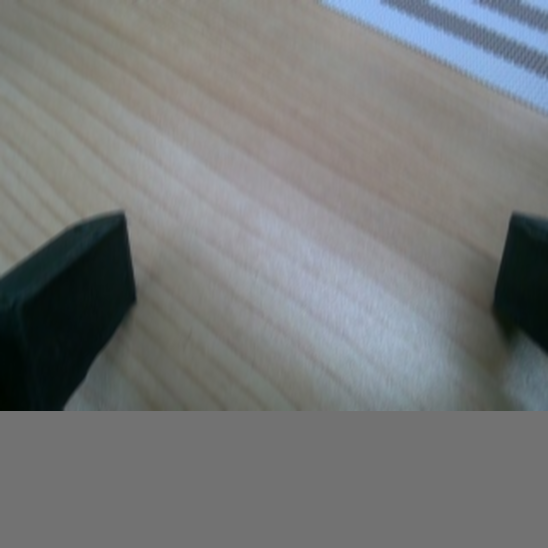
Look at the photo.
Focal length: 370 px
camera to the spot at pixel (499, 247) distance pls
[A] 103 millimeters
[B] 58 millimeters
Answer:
[A] 103 millimeters
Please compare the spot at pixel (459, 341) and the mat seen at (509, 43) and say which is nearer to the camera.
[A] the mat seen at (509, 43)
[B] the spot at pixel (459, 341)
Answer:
[B] the spot at pixel (459, 341)
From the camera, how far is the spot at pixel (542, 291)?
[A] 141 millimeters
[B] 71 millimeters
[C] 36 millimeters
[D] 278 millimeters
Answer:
[B] 71 millimeters
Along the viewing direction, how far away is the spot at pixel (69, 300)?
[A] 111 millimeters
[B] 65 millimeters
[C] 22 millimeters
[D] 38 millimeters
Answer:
[B] 65 millimeters
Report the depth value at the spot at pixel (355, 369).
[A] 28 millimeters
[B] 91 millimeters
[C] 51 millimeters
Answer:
[B] 91 millimeters
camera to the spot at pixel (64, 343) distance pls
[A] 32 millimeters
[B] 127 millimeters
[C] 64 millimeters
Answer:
[C] 64 millimeters
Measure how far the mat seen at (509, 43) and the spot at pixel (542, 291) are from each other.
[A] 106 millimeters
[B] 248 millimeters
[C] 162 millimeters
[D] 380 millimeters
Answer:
[A] 106 millimeters
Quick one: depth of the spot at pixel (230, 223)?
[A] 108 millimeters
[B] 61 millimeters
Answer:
[A] 108 millimeters
